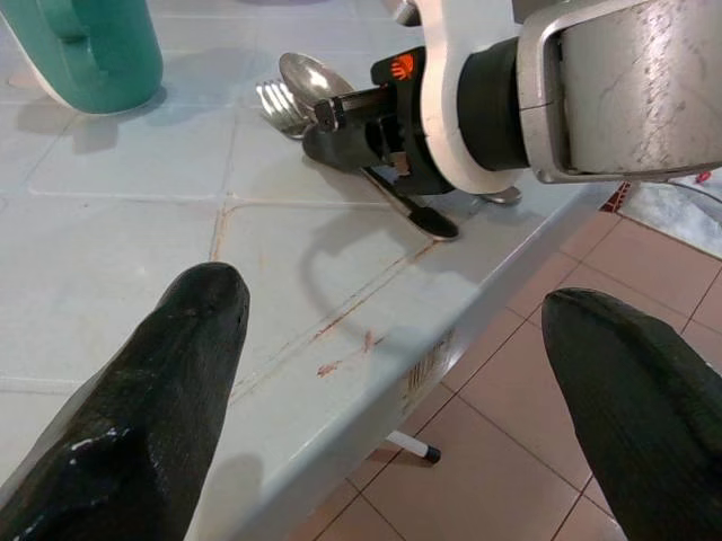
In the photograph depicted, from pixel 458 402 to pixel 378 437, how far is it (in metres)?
0.78

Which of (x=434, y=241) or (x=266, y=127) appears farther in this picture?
(x=266, y=127)

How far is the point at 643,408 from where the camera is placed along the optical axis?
0.07 meters

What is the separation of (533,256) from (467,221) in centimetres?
3.4

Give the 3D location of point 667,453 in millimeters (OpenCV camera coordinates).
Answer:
(42, 25, 63)

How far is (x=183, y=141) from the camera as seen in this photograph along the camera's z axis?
10.56 inches

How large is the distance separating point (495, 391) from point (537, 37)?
869 mm

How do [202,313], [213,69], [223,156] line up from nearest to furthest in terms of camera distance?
1. [202,313]
2. [223,156]
3. [213,69]

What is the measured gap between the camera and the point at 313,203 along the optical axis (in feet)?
0.73

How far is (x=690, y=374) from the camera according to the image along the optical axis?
65 mm

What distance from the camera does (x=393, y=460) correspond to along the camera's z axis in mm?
849

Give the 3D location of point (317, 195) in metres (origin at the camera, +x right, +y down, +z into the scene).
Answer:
(-0.024, -0.037, 0.226)

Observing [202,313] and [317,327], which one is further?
[317,327]

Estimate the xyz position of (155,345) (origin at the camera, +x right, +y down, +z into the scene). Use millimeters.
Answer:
(-31, 11, 67)

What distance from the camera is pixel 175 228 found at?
0.21 meters

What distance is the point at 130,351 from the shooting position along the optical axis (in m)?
0.07

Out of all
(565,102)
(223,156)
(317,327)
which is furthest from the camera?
(223,156)

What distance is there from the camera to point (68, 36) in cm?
23.9

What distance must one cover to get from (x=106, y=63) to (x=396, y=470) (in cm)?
78.5

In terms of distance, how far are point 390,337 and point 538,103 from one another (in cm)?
9.1

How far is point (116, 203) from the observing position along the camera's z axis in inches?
8.86

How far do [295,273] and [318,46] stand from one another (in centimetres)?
27.0
